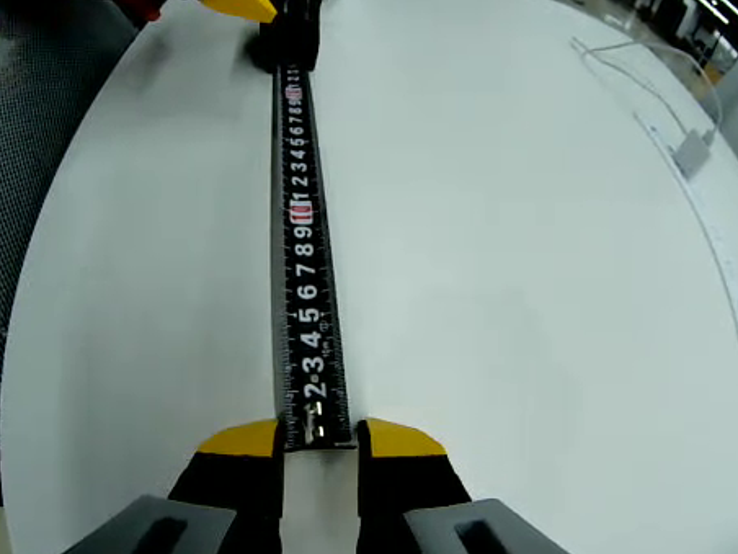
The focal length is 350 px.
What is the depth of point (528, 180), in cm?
17.8
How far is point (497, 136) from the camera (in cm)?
19.5
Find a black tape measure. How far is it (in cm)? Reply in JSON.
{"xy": [309, 357], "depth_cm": 12.6}
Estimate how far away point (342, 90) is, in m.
0.21
